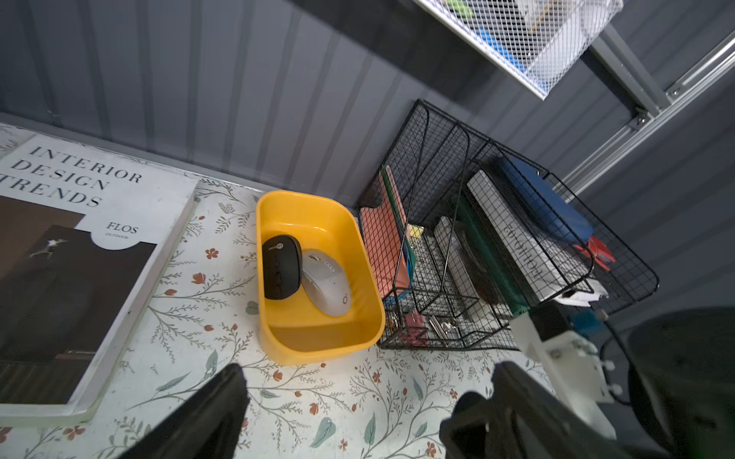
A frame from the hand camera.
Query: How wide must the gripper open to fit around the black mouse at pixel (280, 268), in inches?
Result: Around 2.1 in across.
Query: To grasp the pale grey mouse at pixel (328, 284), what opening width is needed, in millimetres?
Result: About 62 mm, judging by the image.
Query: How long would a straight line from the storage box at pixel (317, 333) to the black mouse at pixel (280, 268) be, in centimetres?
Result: Around 9.9 cm, point to point.
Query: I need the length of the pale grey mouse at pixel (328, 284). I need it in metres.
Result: I'd say 0.106 m.
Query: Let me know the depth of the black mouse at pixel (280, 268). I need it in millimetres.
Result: Close to 348 mm.
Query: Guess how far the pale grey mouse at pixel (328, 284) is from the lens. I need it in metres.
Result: Roughly 0.372 m from the viewpoint.
